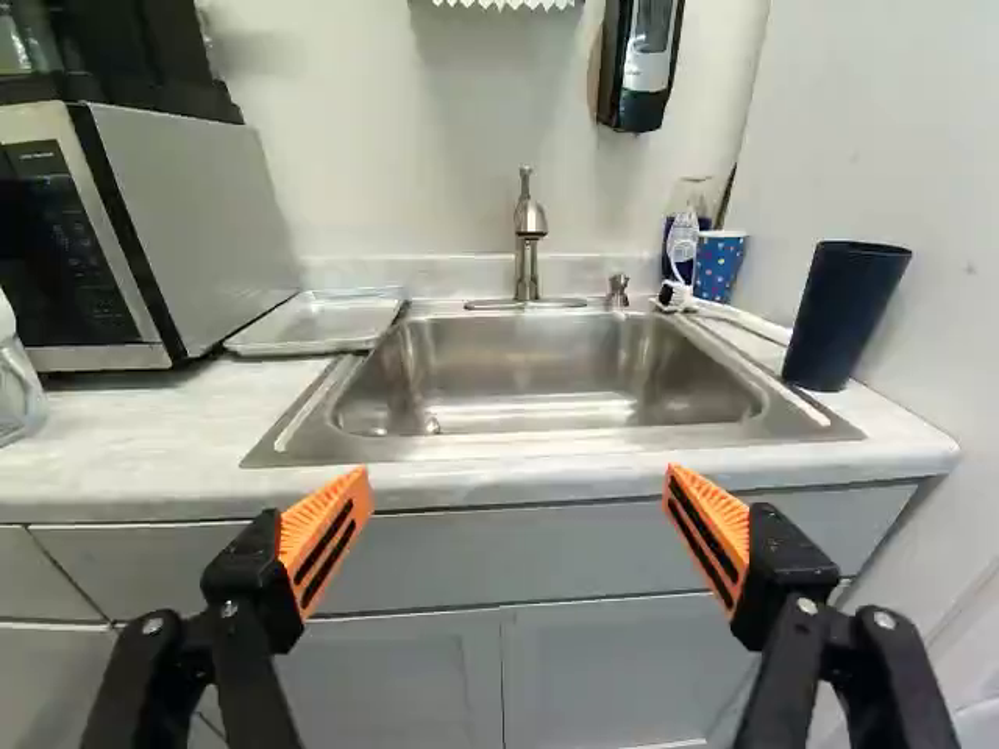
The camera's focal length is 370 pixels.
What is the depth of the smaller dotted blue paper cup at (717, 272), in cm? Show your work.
True size ~ 13.0 cm
Opposite edges: (712, 301), (725, 230)
Size in pixels = sqrt((725 - 712)**2 + (301 - 230)**2) = 72 px
Depth = focal length * true size / size in pixels = 370 * 13.0 / 72 = 66.8 cm
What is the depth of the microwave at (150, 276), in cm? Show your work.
True size ~ 31.2 cm
Opposite edges: (150, 111), (150, 367)
Size in pixels = 367 - 111 = 256 px
Depth = focal length * true size / size in pixels = 370 * 31.2 / 256 = 45.1 cm
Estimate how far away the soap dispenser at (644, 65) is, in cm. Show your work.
True size ~ 12.6 cm
Opposite edges: (601, 61), (674, 68)
Size in pixels = sqrt((674 - 601)**2 + (68 - 61)**2) = 73 px
Depth = focal length * true size / size in pixels = 370 * 12.6 / 73 = 63.9 cm
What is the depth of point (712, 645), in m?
0.511
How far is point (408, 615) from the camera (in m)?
0.431
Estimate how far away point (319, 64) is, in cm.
66.1
